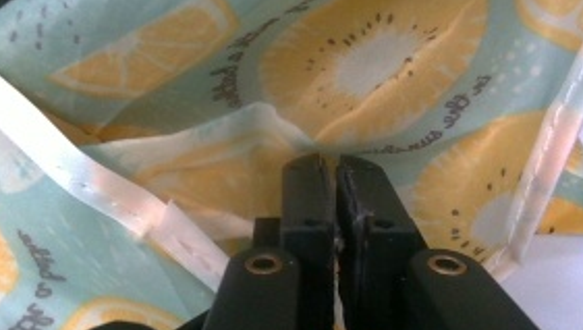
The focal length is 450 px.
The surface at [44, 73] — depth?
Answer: 8.6 centimetres
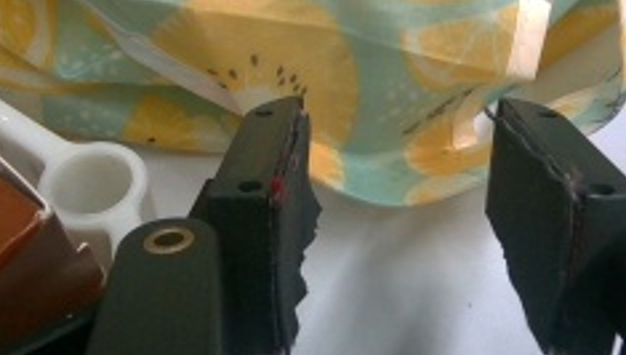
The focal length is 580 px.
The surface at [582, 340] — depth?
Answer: 7.6 centimetres
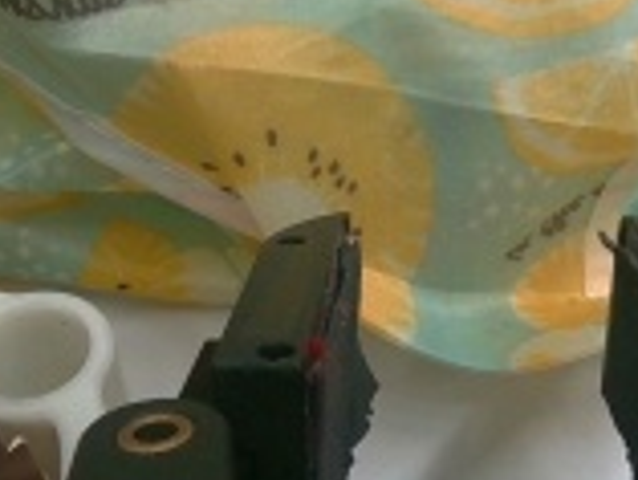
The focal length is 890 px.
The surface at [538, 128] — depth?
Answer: 10.7 centimetres
